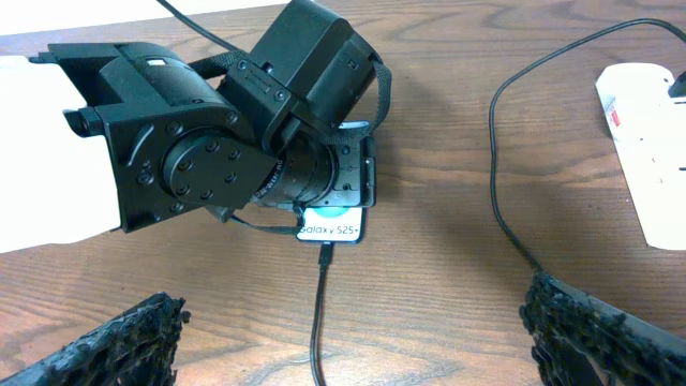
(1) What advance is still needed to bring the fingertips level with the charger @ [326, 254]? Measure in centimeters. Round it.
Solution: 24 centimeters from the fingertips.
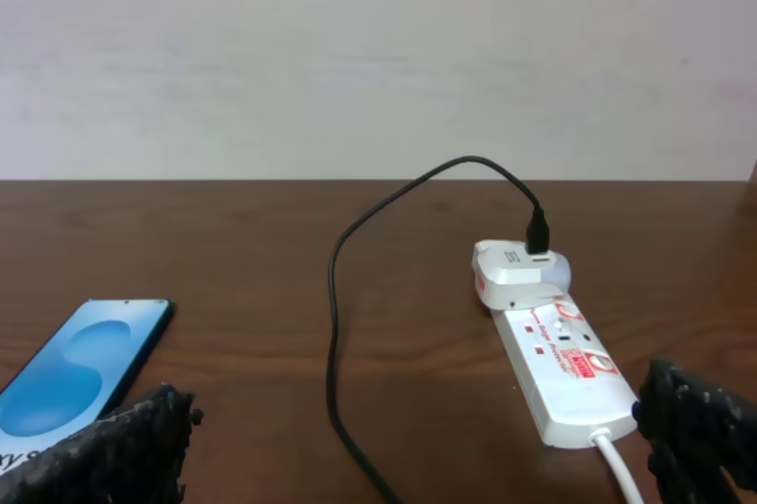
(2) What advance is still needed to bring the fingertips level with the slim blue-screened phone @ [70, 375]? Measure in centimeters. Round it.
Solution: 16 centimeters from the fingertips.
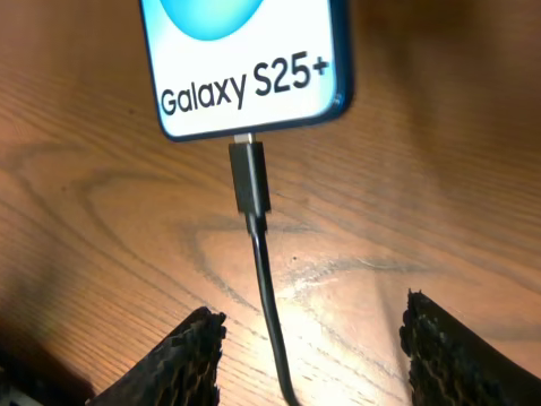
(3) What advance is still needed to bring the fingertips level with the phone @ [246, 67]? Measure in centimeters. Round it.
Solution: 3 centimeters from the fingertips.
